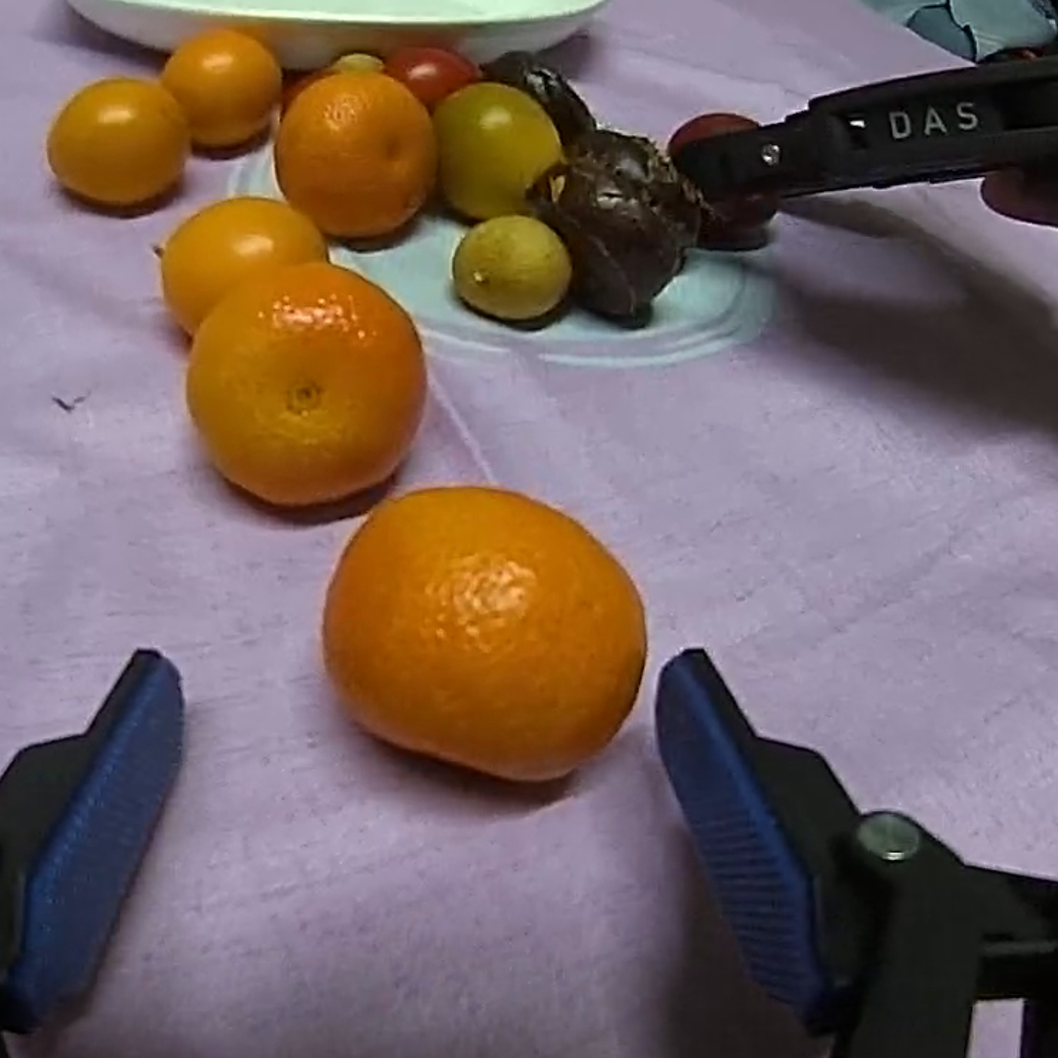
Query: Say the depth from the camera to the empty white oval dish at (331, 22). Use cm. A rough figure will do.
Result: 26 centimeters
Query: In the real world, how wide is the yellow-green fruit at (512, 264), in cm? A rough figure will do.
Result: 3 centimeters
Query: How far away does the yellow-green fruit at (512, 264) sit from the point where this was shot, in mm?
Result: 198 millimeters
